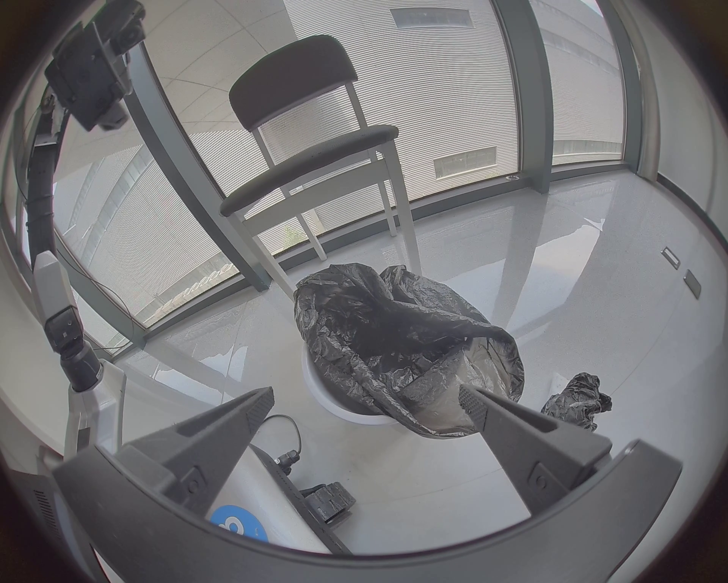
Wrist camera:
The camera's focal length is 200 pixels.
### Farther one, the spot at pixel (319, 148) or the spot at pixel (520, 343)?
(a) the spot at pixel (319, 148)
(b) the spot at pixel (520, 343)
b

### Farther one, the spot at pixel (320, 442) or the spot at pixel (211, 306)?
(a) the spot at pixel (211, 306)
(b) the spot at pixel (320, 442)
a

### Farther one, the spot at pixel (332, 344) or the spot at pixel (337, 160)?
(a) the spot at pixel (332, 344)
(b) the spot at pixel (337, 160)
b

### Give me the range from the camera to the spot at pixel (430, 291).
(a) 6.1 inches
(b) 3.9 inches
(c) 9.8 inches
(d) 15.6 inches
c

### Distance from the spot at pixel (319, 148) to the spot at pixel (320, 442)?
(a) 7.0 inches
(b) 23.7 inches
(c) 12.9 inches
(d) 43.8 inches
b

